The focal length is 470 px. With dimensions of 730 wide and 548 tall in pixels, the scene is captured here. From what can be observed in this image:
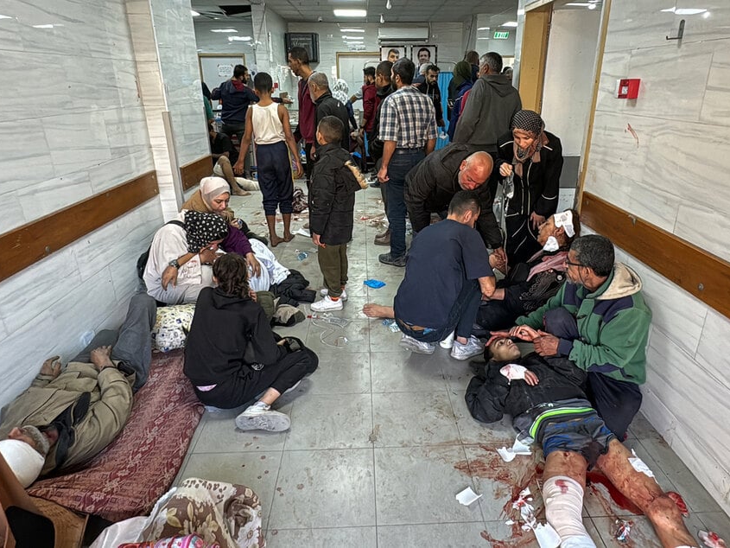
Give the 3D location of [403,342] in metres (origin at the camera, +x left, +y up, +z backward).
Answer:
(-0.26, -0.46, -3.11)

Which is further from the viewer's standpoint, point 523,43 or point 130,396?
point 523,43

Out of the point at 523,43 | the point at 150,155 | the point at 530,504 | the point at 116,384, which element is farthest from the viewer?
the point at 523,43

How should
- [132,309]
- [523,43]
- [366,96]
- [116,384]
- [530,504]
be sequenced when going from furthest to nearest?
[366,96]
[523,43]
[132,309]
[116,384]
[530,504]

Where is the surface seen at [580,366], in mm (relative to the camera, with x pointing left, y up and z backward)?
(-1037, -442, -2266)

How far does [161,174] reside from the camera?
3777 mm

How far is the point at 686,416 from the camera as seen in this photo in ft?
7.03

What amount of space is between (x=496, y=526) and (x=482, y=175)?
81.7 inches

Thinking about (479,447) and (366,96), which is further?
(366,96)

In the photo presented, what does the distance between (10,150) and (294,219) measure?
3887mm

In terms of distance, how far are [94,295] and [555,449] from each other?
106 inches

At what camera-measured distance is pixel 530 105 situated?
4626 millimetres

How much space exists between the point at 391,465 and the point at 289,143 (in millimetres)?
3516

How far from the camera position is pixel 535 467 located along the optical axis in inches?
84.7

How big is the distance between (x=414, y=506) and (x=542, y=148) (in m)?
2.44

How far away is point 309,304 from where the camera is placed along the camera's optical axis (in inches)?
147

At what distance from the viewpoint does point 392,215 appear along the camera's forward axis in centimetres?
432

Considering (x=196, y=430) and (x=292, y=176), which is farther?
(x=292, y=176)

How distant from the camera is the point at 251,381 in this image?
2459mm

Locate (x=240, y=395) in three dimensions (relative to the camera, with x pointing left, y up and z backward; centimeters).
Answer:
(65, -63, -243)

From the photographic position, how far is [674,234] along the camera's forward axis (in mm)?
2183

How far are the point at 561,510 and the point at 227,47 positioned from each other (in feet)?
39.0

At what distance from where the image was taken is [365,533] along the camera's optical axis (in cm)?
185
